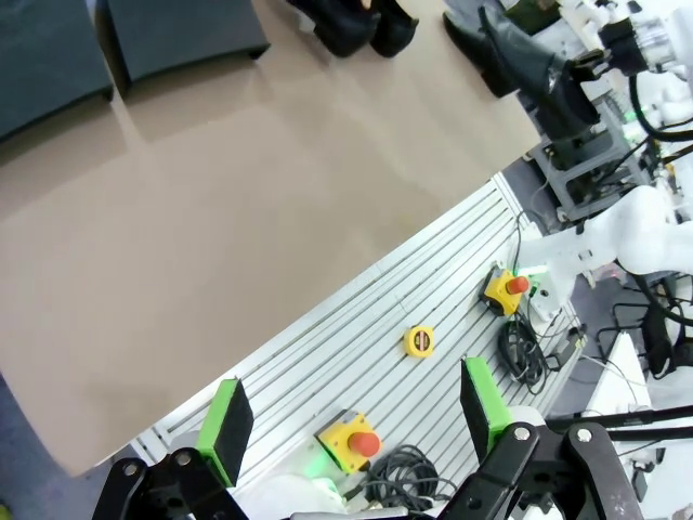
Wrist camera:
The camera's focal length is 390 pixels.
Input: How far back from the lens is the yellow tape roll at (419, 341)? Answer in inches.
Output: The yellow tape roll at (419, 341) is at a depth of 29.0 inches.
Input: The surface at (147, 209) is how far from the camera? Answer in inches.
Output: The range from the camera to the surface at (147, 209) is 17.2 inches.
Input: Is the surface at (610, 408) nearer than 70 inches to the camera or not?
Output: Yes.
Input: Please determine how far apart the yellow tape roll at (419, 341) and the surface at (375, 467) are. Answer in inches.
Output: The vector from the yellow tape roll at (419, 341) to the surface at (375, 467) has a length of 9.9 inches.
Input: Where along the depth axis is the surface at (375, 467), counting from the camera? Answer in inches.
Output: Judging by eye, the surface at (375, 467) is 24.9 inches from the camera.
Input: I want to know how far the surface at (57, 375) is from the camera. Answer in inches.
Output: Along the camera's viewing axis, the surface at (57, 375) is 13.4 inches out.
Input: Which one is closer to the lens, the surface at (619, 194) or the surface at (147, 375), in this image?
Output: When the surface at (619, 194) and the surface at (147, 375) are compared by distance to the camera, the closer is the surface at (147, 375).
Input: Determine whether the surface at (661, 387) is positioned at a distance of less than 200 inches from the camera.
Output: Yes.
